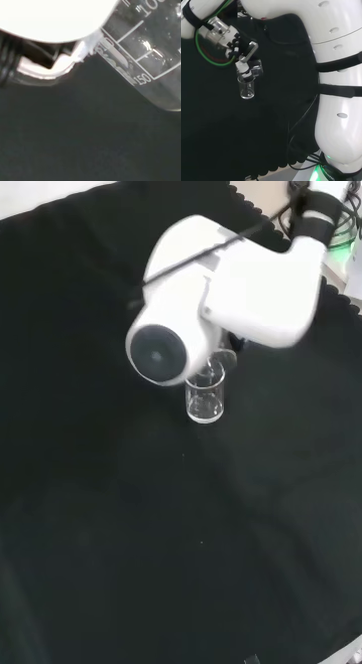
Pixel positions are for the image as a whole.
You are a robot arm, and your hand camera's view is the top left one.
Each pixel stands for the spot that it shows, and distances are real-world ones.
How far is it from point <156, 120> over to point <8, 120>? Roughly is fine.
143 mm

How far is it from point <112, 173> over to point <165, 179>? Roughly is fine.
62 mm

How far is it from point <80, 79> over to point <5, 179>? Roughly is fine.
100 mm

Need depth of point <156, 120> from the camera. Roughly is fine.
312 mm

